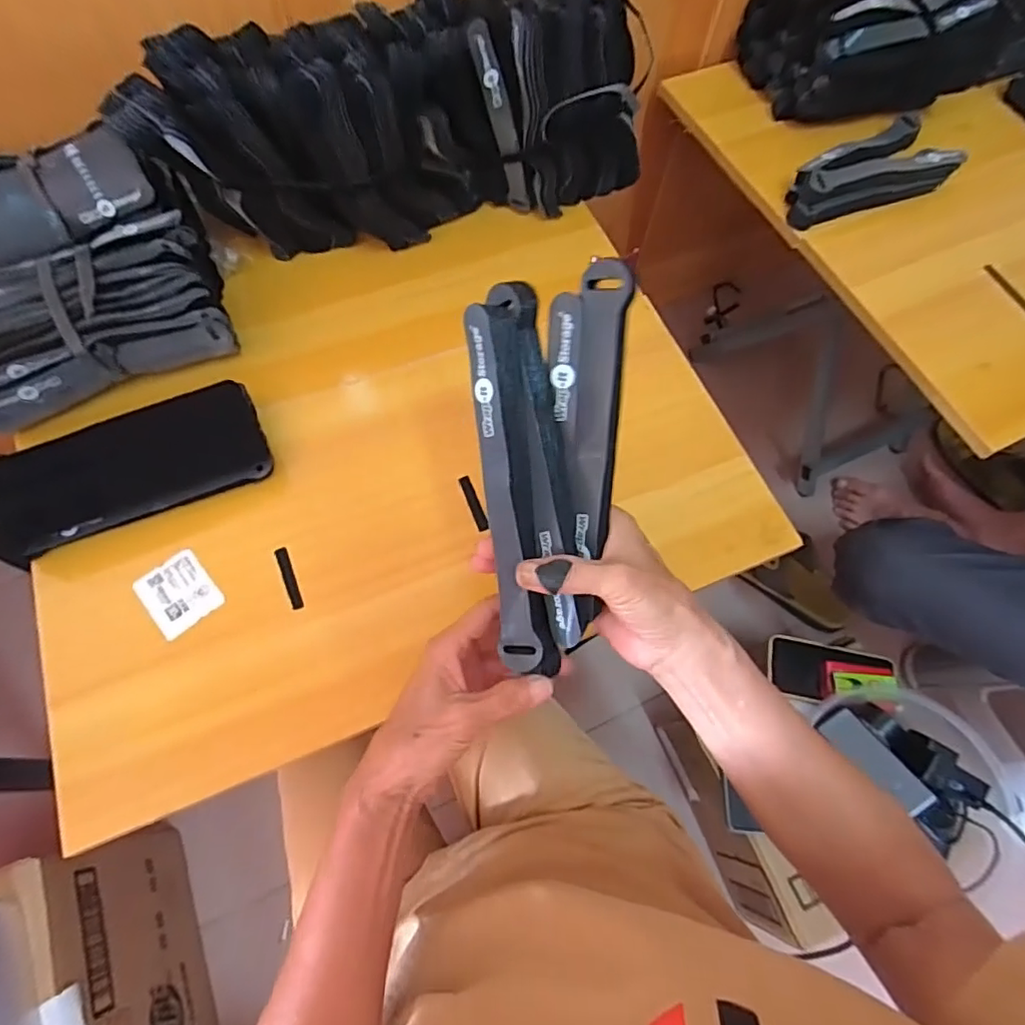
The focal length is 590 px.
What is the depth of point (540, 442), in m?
0.316
